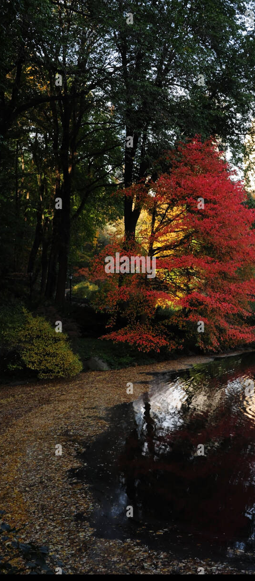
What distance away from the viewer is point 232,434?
9.31m

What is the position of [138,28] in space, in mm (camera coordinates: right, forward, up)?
(316, 12571, 7762)

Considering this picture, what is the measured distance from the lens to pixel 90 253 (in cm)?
3213

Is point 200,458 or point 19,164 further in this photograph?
point 19,164

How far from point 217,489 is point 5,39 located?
462 inches

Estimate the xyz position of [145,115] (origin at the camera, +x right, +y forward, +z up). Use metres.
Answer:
(0.62, 14.52, 5.98)

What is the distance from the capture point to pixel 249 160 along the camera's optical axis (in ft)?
67.5

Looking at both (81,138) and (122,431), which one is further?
(81,138)

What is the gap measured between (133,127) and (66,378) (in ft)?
30.1

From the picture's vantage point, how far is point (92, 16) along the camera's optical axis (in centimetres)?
1294

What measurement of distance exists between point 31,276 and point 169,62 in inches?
426

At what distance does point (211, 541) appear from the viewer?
525 centimetres

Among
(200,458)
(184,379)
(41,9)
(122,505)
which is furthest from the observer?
(184,379)

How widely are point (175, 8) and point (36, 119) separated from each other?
7.89 meters

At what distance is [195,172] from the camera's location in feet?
49.0

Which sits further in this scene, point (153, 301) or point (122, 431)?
point (153, 301)

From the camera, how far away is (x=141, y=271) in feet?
51.3

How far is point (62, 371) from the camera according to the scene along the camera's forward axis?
548 inches

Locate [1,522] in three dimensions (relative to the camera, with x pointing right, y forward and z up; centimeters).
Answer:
(-171, 581, -314)

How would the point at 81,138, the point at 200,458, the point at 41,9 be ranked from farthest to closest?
the point at 81,138 → the point at 41,9 → the point at 200,458

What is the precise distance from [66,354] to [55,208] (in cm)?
911

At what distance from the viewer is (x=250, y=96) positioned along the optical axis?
648 inches

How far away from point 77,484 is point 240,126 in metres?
17.0
